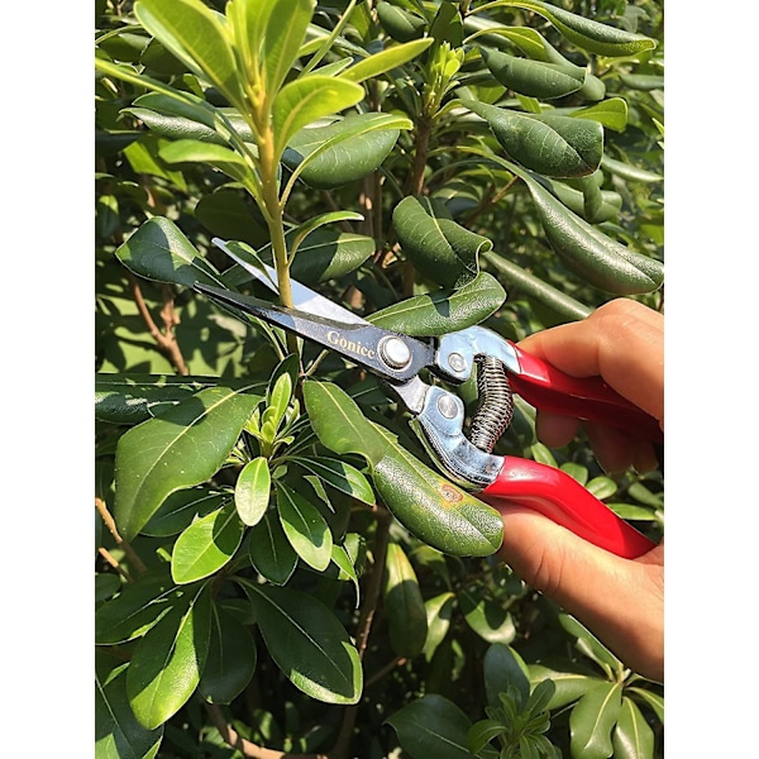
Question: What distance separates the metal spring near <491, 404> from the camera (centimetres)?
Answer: The metal spring near <491, 404> lies at roughly 43.3 centimetres from the camera.

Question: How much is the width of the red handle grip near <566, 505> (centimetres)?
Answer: The red handle grip near <566, 505> has a width of 1.6 centimetres.

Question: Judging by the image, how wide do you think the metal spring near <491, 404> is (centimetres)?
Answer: In reality, the metal spring near <491, 404> is 1.1 centimetres wide.

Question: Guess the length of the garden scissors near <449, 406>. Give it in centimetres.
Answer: The true length of the garden scissors near <449, 406>, not its pixel size, is 17.8 centimetres.

